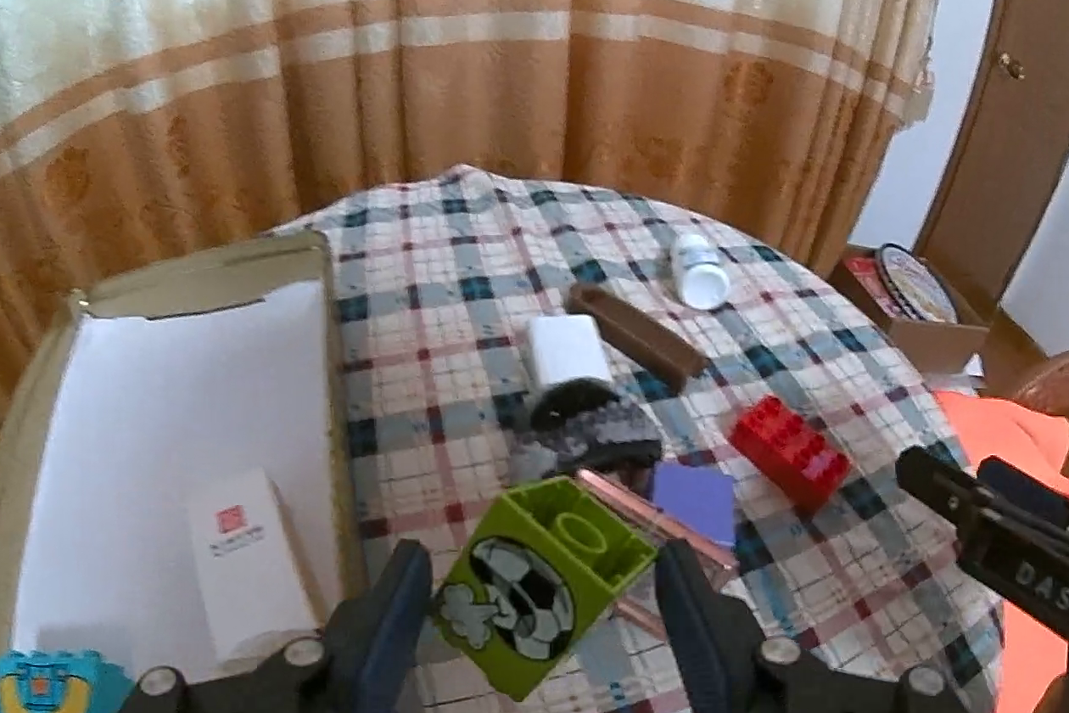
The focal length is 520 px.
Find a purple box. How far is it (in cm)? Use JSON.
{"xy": [699, 496], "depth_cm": 21.8}
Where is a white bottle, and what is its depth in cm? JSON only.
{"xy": [699, 266], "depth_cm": 31.4}
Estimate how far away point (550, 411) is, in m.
0.221
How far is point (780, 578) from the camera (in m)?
0.211
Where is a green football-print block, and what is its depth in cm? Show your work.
Pixel: (548, 558)
Edge pixels: (477, 526), (587, 628)
Size in pixels = √((587 - 477)² + (628 - 526)²) = 150 px
Physical size ≈ 3.0 cm
Depth = focal length × physical size / size in pixels = 520 × 3.0 / 150 = 10.4 cm
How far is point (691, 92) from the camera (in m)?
0.602
